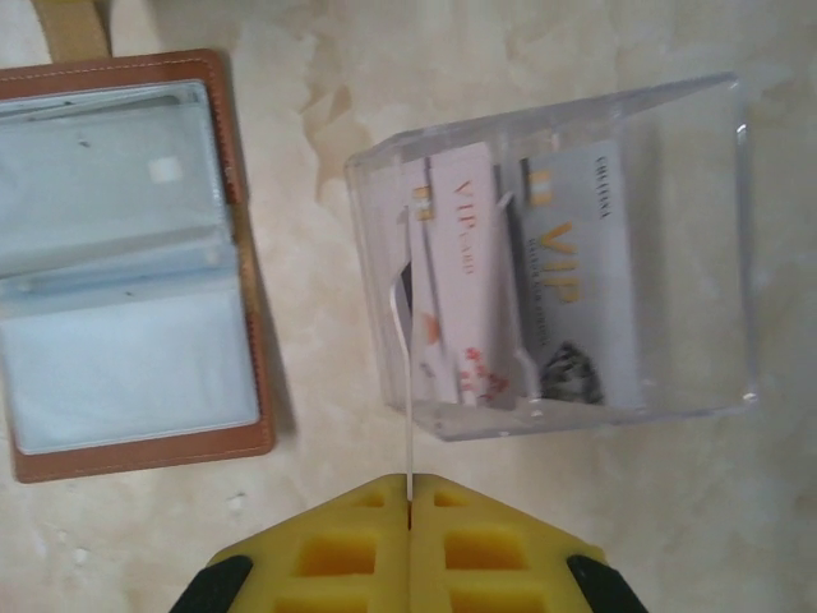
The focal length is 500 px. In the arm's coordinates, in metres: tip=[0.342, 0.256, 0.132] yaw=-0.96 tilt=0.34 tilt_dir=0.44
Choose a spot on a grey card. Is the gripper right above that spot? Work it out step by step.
Grey card: at (575, 282)
Going straight down, the gripper lands at: (391, 363)
Error right in the picture: about 0.059 m
Error up in the picture: about 0.037 m
Picture right, in the arm's axes = (cos(yaw), sin(yaw)) = (cos(-0.96), sin(-0.96)) = (0.574, -0.819)
Picture up, in the arm's axes = (-sin(yaw), cos(yaw)) = (0.819, 0.574)
Move = error right * picture right + error up * picture up = 0.059 * (0.574, -0.819) + 0.037 * (0.819, 0.574) = (0.064, -0.027) m
New position = tip + move = (0.342, 0.256) + (0.064, -0.027) = (0.406, 0.229) m
Distance to move = sqrt(0.064^2 + (-0.027)^2) = 0.069 m
Lined up (within 0.02 m)? 0.069 >= 0.02, so no
